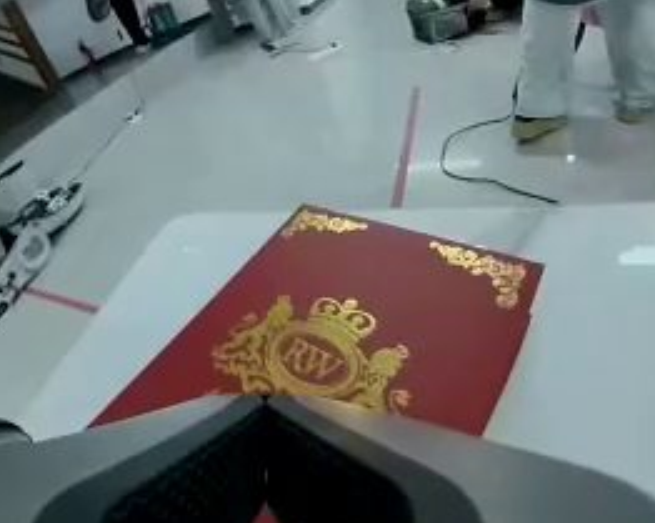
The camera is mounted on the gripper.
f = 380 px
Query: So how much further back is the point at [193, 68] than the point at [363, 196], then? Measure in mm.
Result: 1951 mm
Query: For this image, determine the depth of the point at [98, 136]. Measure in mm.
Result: 2225 mm
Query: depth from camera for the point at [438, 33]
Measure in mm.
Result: 1728 mm
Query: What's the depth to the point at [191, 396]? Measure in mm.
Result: 191 mm
